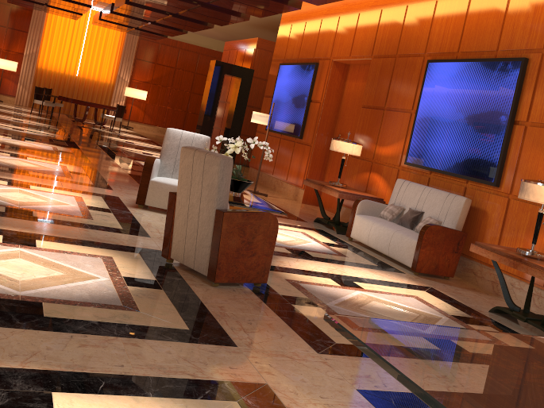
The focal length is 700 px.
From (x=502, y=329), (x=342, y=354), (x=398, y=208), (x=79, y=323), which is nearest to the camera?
(x=79, y=323)

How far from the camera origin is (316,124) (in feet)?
41.5

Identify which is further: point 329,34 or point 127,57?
point 127,57

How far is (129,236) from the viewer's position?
254 inches

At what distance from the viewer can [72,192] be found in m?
8.31

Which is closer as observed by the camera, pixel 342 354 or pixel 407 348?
pixel 407 348

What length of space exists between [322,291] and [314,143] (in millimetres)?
7001

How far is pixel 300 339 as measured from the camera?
14.5 feet

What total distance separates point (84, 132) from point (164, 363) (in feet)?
53.1

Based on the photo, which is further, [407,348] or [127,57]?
[127,57]

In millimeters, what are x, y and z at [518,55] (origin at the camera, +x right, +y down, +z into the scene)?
(2758, -1665, 7662)

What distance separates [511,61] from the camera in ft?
25.2

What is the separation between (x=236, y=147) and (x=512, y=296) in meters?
3.25

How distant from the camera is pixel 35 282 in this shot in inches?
175

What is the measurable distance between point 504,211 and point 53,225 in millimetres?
4584

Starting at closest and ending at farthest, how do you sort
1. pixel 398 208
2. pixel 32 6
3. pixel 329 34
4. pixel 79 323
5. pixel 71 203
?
pixel 79 323 < pixel 71 203 < pixel 398 208 < pixel 329 34 < pixel 32 6

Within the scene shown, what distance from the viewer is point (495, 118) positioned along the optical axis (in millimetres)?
7803

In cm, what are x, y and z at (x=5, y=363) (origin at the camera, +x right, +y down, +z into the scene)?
(-115, 69, 316)

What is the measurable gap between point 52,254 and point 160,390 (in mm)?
2339

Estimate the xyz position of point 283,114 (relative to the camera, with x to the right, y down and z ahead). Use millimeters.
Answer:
(240, -1793, 14040)

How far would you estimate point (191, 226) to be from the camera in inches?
214

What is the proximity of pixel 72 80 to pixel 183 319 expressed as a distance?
23.9 metres

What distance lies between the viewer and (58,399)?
292cm
